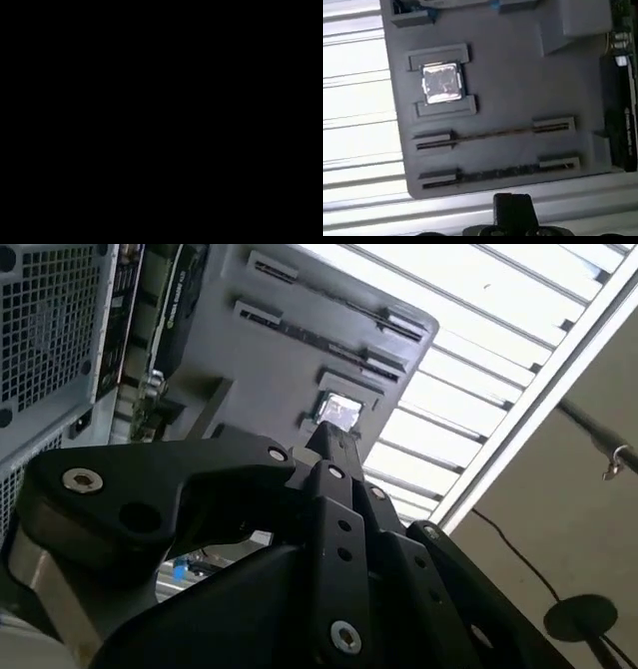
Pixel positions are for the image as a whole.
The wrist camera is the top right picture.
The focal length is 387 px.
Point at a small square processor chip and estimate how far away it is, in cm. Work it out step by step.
Position in the image: (443, 83)
Endpoints: (422, 84), (463, 79)
Size in pixels = √((463 − 422)² + (84 − 79)²) = 41 px
Physical size ≈ 3.7 cm
Depth = focal length × physical size / size in pixels = 387 × 3.7 / 41 = 34.9 cm
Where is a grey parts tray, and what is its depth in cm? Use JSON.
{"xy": [504, 71], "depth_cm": 35.7}
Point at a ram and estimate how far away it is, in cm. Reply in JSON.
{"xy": [495, 175], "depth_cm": 36.0}
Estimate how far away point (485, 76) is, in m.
0.357
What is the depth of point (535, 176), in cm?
36.1
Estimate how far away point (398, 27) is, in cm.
34.9
